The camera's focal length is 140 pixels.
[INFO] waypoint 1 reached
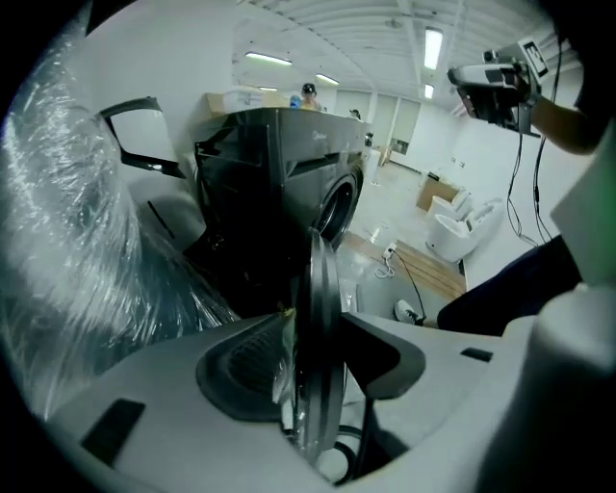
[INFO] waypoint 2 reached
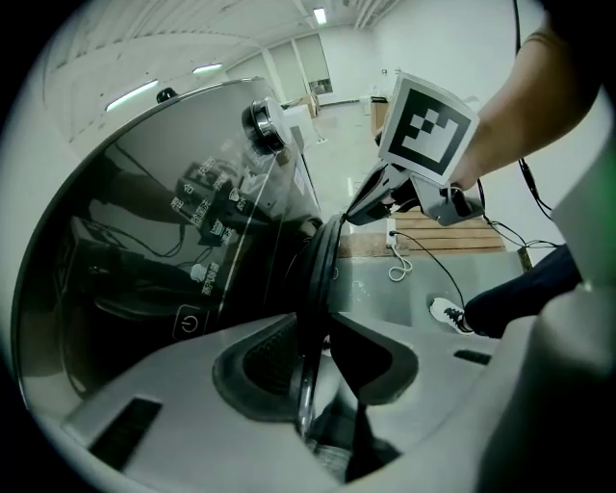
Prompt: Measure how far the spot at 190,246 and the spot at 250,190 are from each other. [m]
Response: approx. 0.067 m

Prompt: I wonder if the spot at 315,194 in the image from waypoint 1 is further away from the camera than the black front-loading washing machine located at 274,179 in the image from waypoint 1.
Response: yes

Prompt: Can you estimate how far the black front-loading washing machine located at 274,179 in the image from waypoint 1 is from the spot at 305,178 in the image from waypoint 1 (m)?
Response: approx. 0.075 m

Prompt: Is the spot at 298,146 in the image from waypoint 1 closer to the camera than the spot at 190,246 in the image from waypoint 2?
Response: no

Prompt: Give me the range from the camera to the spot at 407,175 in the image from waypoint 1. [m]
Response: approx. 3.919 m

